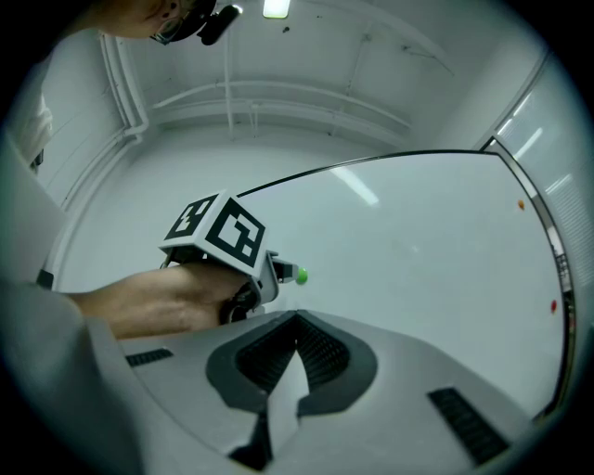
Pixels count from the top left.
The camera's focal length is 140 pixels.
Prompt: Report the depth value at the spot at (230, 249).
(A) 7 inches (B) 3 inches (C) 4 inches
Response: C

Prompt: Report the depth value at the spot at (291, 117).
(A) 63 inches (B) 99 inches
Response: A

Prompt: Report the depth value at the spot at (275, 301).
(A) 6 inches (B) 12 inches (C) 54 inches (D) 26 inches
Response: B

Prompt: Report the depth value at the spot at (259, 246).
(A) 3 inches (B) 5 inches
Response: B

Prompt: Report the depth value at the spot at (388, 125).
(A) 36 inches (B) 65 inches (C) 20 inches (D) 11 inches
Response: B

